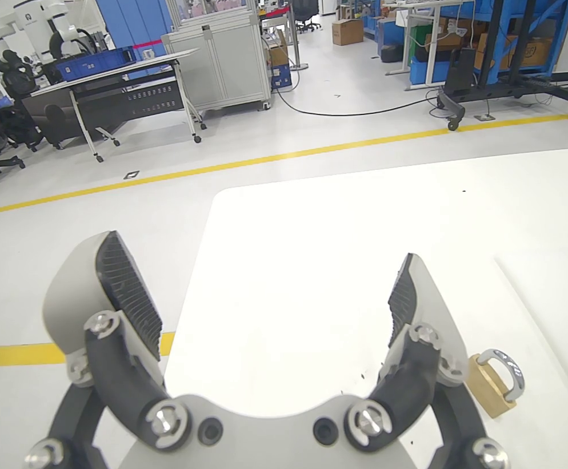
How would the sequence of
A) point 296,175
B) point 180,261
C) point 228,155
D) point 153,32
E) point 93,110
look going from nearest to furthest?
point 180,261, point 296,175, point 228,155, point 93,110, point 153,32

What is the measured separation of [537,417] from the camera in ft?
0.699

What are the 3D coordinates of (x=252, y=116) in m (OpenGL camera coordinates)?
(-0.327, 1.231, -2.873)

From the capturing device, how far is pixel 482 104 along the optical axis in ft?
7.257

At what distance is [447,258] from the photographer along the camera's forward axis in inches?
13.39

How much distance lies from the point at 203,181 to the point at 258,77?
58.85 inches

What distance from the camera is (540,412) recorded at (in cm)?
21.5

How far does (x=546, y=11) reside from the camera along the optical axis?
1.926 metres

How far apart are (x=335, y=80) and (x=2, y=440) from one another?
3.991 m

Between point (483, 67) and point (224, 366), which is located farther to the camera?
point (483, 67)

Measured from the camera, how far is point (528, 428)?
209mm

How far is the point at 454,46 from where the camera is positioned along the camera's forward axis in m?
2.378

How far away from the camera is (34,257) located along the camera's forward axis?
1680mm

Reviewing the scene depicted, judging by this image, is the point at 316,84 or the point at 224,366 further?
the point at 316,84

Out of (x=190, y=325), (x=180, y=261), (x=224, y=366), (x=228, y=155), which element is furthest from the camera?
(x=228, y=155)

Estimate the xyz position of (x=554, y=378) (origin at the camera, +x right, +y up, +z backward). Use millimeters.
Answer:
(246, -130, -230)

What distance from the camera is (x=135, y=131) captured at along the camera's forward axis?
3.167 m

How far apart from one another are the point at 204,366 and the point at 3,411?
136.3 centimetres

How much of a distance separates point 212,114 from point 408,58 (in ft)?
7.564

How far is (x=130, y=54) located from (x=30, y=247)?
1.814 metres

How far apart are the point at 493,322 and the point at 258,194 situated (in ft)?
1.249

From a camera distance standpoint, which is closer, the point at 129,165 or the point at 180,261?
the point at 180,261

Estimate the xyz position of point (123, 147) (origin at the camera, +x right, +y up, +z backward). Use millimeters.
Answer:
(-1728, 938, -2857)
